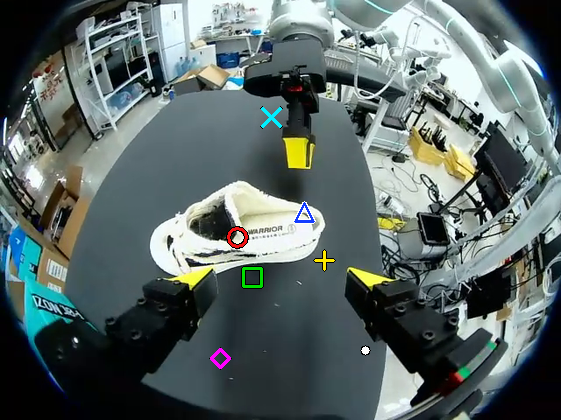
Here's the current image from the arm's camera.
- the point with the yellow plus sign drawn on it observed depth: 273 mm.
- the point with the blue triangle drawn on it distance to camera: 269 mm.
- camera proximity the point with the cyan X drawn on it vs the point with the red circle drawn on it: The point with the red circle drawn on it.
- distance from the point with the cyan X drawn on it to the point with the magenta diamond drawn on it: 554 mm.
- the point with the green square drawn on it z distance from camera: 253 mm.
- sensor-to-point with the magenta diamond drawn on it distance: 181 mm.
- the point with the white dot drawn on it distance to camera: 194 mm.
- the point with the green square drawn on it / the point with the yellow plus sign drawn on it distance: 112 mm.
